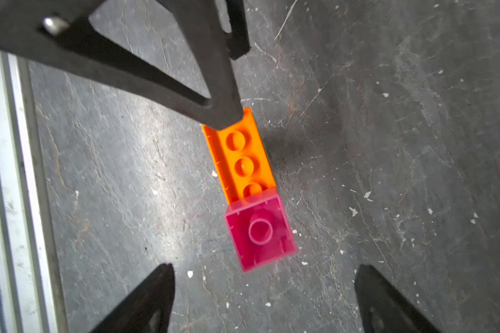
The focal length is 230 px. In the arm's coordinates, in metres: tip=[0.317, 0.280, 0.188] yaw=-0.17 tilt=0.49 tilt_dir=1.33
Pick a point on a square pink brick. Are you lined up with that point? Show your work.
Square pink brick: at (260, 234)
Spot straight below the gripper: (268, 241)
Offset right in the picture ≈ -0.005 m
Offset up in the picture ≈ 0.004 m
Picture right, in the arm's axes = (cos(yaw), sin(yaw)) = (cos(-0.17), sin(-0.17)) = (0.986, -0.169)
Picture up, in the arm's axes = (-sin(yaw), cos(yaw)) = (0.169, 0.986)
Move = offset right · picture right + offset up · picture up = -0.005 · (0.986, -0.169) + 0.004 · (0.169, 0.986) = (-0.004, 0.005) m
Goal = tip + move = (0.317, 0.280) + (-0.004, 0.005) = (0.313, 0.285) m
Distance to move = √((-0.004)² + 0.005²) = 0.006 m
Lined up (within 0.02 m)? 0.006 < 0.02, so yes
